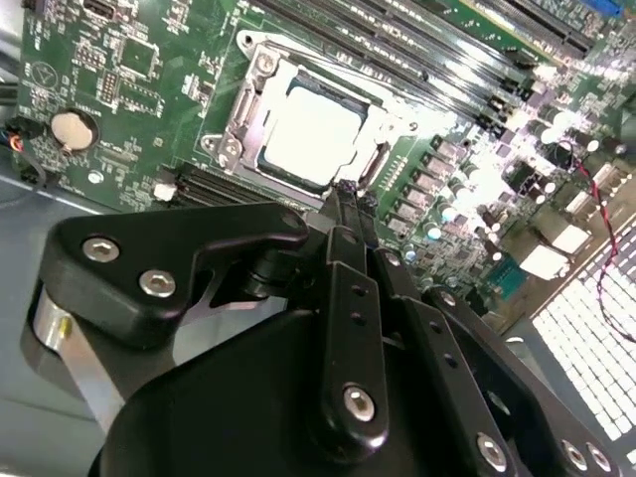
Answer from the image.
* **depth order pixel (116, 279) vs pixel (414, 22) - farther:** Pixel (414, 22)
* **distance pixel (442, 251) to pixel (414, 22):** 13 cm
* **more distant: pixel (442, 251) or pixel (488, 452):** Pixel (442, 251)
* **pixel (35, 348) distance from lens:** 8 cm
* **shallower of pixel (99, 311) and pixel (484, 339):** Pixel (99, 311)
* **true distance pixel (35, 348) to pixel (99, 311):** 2 cm
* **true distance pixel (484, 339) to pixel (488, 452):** 5 cm
